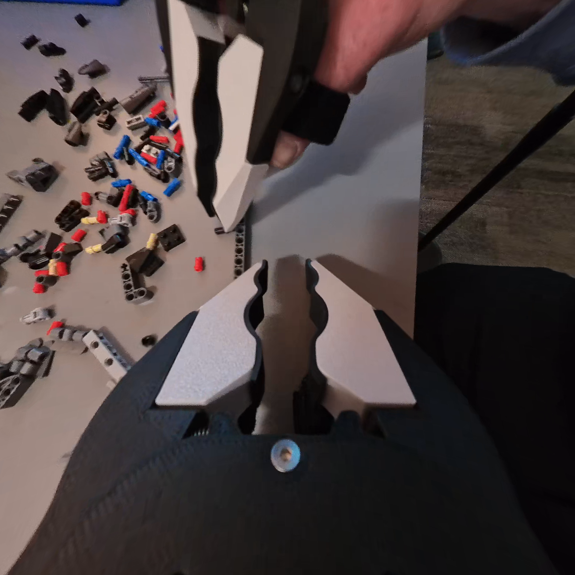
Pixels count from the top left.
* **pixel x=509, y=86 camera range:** 44.7 inches
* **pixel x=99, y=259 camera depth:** 7.2 inches
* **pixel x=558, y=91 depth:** 43.5 inches
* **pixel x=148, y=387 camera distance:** 2.6 inches
